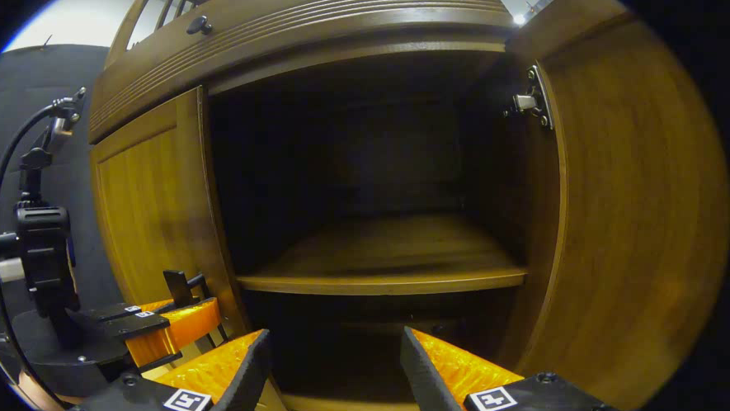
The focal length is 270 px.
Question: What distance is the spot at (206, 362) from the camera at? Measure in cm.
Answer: 8.6

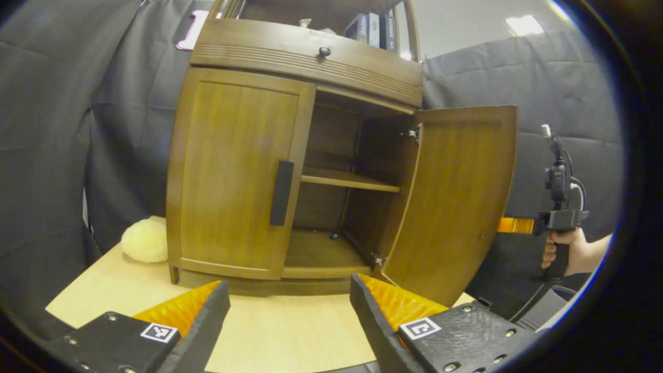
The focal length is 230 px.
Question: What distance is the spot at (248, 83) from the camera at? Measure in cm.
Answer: 18.1

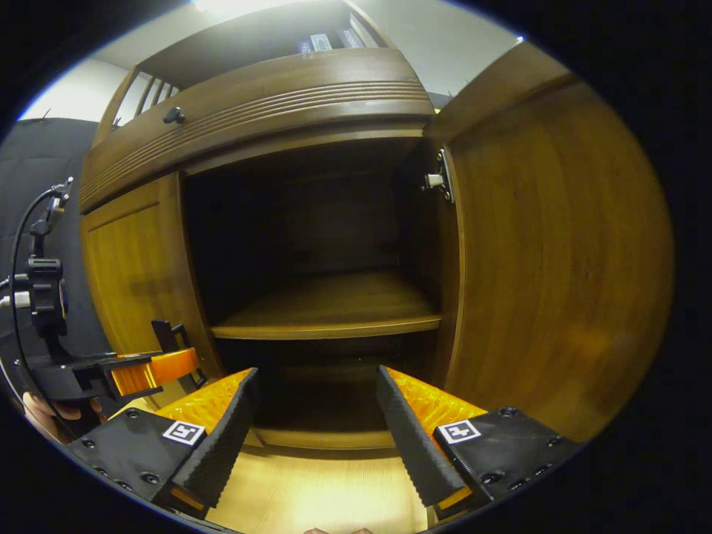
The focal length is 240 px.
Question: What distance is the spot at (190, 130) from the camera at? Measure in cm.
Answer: 18.6

